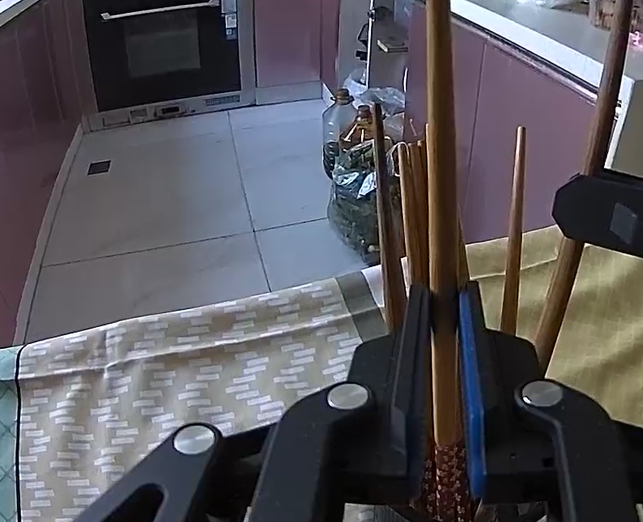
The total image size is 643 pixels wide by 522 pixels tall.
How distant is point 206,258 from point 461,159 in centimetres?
87.3

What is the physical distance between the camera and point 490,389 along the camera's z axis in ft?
0.27

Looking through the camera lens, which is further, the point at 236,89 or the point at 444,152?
the point at 236,89

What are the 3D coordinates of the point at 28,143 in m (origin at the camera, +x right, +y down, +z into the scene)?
(-1.093, -0.355, 1.561)

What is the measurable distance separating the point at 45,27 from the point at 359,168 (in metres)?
1.52

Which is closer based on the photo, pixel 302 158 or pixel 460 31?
pixel 460 31

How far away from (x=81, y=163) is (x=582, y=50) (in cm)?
211.3

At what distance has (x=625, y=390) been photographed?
311 mm

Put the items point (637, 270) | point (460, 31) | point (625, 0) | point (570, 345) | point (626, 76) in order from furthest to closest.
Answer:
1. point (460, 31)
2. point (626, 76)
3. point (637, 270)
4. point (570, 345)
5. point (625, 0)

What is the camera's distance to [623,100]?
1.990ft

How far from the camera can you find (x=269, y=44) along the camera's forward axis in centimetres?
232.2

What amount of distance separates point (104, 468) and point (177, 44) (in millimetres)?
2309

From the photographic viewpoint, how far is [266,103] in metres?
2.52

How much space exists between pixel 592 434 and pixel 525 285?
1.196 ft

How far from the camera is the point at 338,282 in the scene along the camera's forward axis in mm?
418

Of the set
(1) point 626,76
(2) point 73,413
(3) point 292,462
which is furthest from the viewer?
(1) point 626,76

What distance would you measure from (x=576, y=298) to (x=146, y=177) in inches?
75.44

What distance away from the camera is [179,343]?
0.37 m

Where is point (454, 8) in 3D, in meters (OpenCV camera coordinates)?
(0.292, -0.581, 1.014)

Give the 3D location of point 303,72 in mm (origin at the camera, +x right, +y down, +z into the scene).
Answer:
(-119, -967, 2473)

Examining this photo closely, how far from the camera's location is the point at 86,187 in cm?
195.3

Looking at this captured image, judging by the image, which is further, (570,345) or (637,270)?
(637,270)

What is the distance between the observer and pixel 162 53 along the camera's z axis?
2.22 meters
